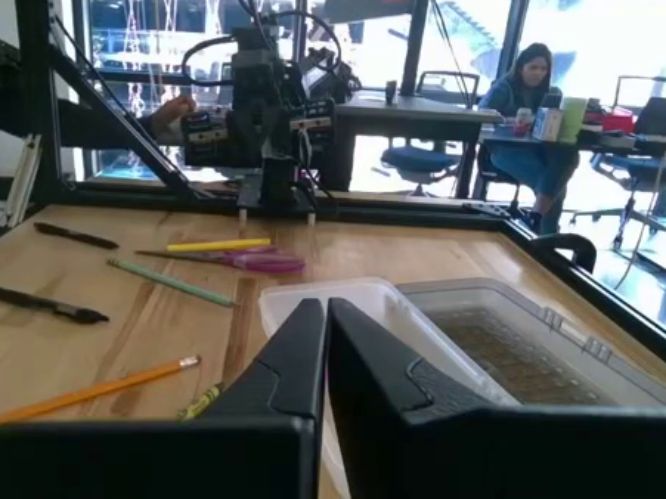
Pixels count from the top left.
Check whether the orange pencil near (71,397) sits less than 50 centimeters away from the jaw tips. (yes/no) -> Yes
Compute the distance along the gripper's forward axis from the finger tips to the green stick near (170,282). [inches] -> Approx. 14.7 inches.
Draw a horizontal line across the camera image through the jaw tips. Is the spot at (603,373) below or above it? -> The spot at (603,373) appears below the jaw tips in the camera image.
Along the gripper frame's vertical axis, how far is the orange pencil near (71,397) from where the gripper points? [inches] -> Move the gripper 6.9 inches down.
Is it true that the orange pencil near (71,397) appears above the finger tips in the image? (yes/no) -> No.
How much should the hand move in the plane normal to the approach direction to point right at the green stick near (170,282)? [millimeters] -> Move 129 millimeters to the left and 176 millimeters down.
